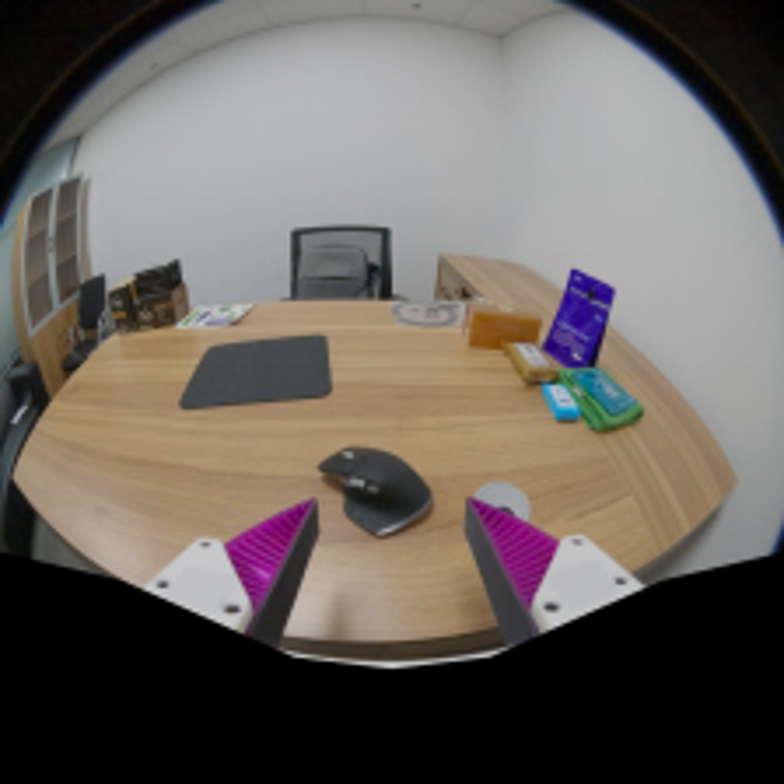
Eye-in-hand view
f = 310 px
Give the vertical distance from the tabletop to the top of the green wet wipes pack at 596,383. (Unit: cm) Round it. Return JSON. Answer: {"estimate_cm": 4}
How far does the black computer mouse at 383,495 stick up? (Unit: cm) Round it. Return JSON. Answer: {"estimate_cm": 4}
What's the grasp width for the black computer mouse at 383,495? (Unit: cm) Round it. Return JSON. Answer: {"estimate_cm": 8}
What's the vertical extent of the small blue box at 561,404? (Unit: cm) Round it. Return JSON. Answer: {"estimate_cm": 2}
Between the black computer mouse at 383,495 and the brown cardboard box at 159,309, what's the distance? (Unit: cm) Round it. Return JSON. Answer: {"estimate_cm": 75}
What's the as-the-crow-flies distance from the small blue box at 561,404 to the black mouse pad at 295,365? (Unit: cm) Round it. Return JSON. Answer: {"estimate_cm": 44}
